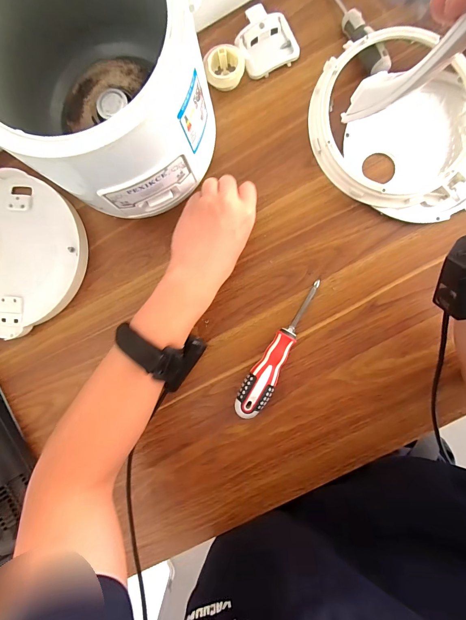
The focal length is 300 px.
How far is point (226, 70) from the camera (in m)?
0.387
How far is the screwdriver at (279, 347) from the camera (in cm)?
37.0
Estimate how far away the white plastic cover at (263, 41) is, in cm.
39.6
